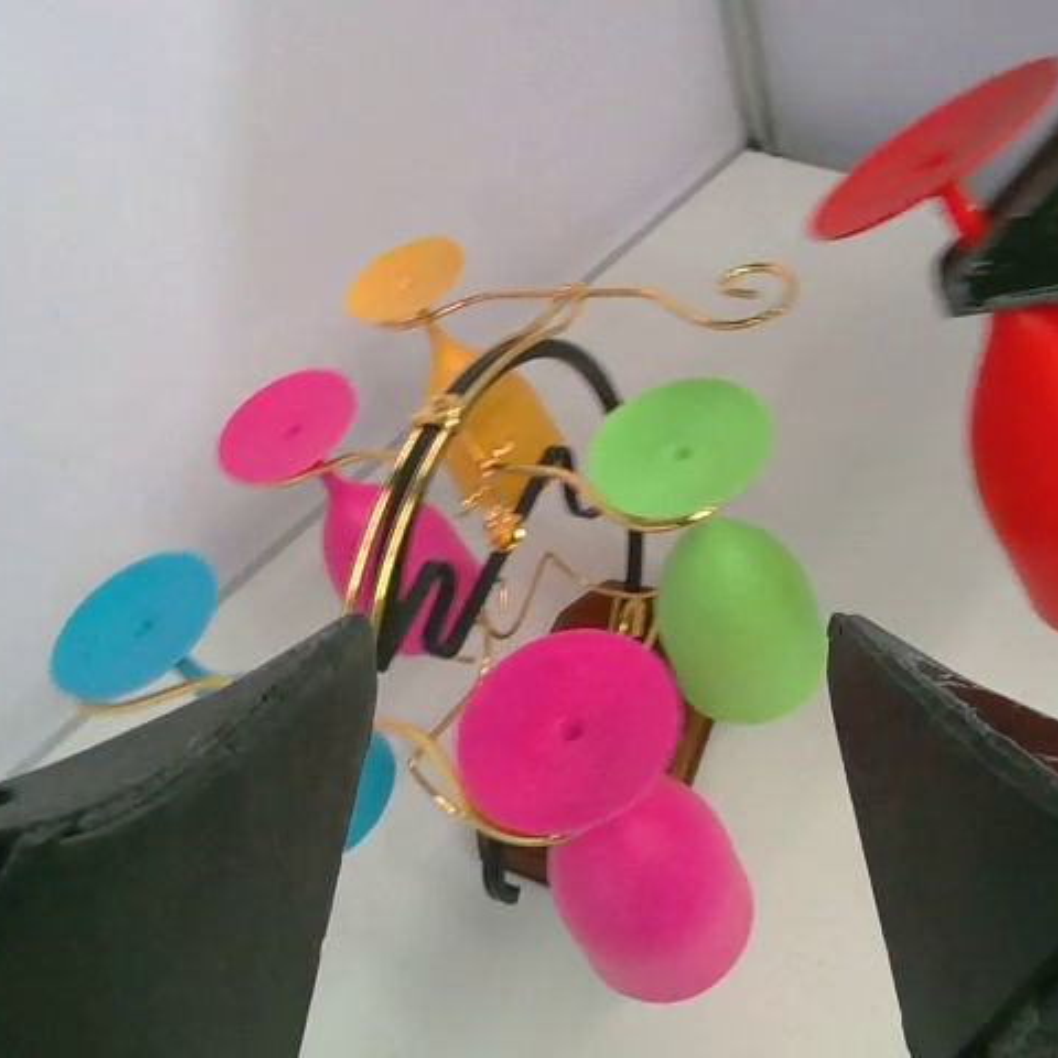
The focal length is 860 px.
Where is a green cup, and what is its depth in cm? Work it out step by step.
Pixel: (741, 616)
Opposite edges: (667, 649), (811, 589)
Apparent size = √((811 − 667)² + (649 − 589)²) = 156 px
Physical size ≈ 7.6 cm
Distance from the camera = focal length × physical size / apparent size = 860 × 7.6 / 156 = 41.9 cm
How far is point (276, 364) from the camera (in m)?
0.74
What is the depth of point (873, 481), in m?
0.64
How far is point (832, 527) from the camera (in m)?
0.63
